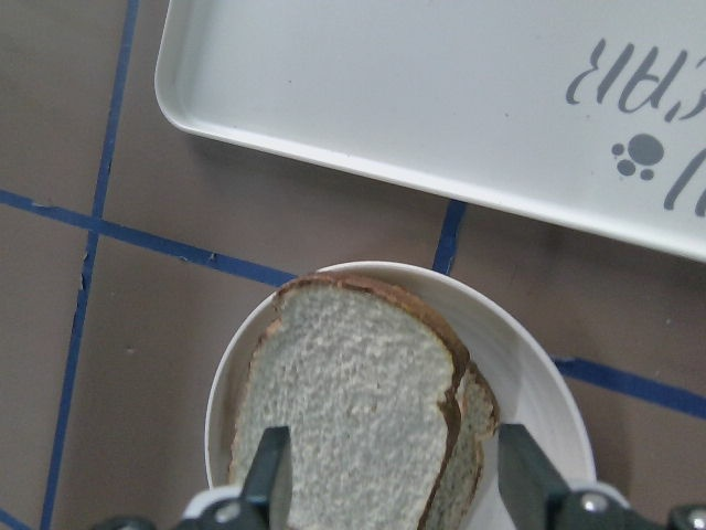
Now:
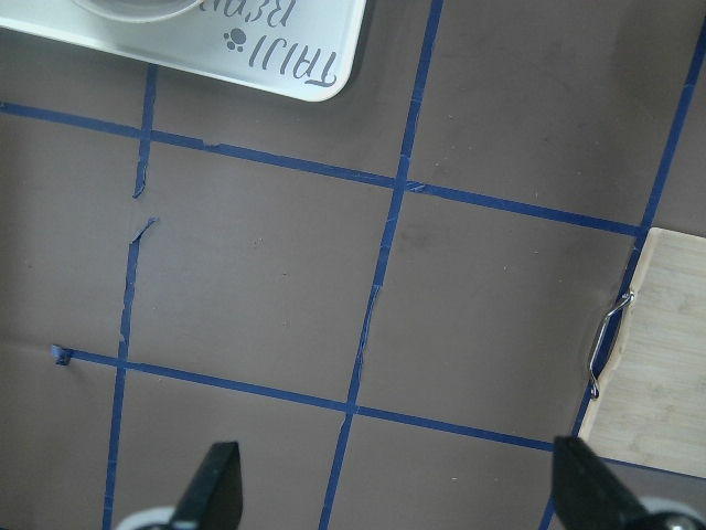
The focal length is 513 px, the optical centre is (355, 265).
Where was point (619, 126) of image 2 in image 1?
out of view
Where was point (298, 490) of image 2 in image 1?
out of view
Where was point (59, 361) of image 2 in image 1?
out of view
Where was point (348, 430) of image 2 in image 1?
out of view
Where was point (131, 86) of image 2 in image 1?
[416, 240]
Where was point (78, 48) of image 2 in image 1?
[336, 174]
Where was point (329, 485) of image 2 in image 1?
out of view
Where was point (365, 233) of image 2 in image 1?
out of view
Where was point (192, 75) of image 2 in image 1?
[535, 224]
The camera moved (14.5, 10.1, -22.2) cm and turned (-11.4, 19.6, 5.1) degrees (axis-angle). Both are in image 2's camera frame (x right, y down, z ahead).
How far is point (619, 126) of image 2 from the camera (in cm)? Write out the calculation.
Same point in image 1: out of view, so can't triangulate
Depth ≈ 46.4 cm
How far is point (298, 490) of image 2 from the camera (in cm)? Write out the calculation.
Same point in image 1: out of view, so can't triangulate
Depth ≈ 56.2 cm
